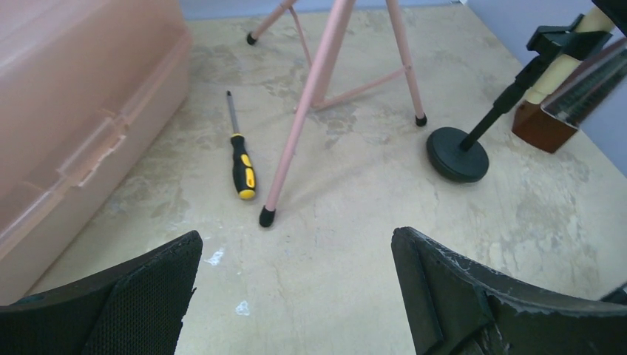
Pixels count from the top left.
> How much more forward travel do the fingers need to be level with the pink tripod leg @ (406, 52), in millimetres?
334 millimetres
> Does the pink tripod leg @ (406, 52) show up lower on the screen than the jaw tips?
no
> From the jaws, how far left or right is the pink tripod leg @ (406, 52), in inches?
right: 5.0 inches
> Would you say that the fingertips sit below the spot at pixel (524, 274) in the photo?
no
